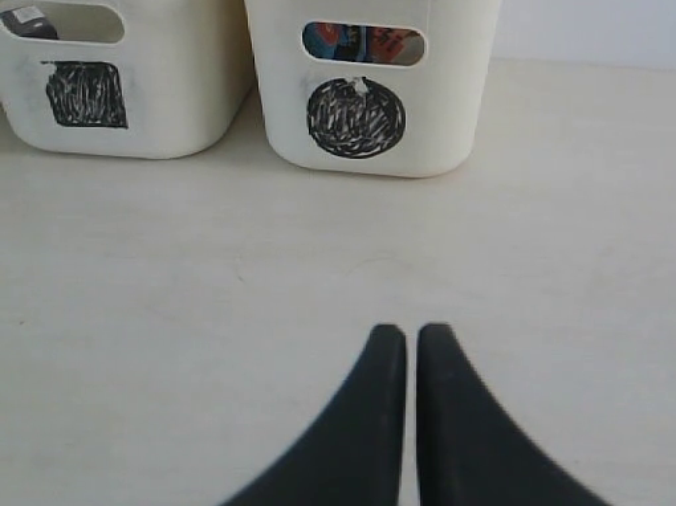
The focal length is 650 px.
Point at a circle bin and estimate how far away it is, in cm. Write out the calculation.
Position in the image: (431, 97)
Edges: (253, 41), (492, 41)
Size in pixels = 492 - 253 = 239 px
Actual size ≈ 15.6 cm
Distance from the camera = focal length · actual size / size in pixels = 650 · 15.6 / 239 = 42.4 cm
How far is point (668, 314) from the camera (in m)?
0.381
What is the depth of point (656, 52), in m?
0.645
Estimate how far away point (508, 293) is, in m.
0.386
